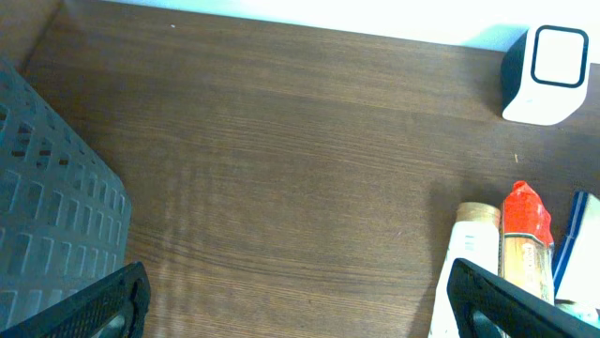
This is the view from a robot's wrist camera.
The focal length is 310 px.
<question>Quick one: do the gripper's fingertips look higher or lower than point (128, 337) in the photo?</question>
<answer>higher</answer>
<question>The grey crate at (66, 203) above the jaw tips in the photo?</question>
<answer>yes</answer>
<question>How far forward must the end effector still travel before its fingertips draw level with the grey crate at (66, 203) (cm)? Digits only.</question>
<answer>15.3</answer>
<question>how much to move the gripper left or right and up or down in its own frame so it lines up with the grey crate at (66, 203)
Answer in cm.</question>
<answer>left 20.6, then down 7.1</answer>
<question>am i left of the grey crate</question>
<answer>no</answer>
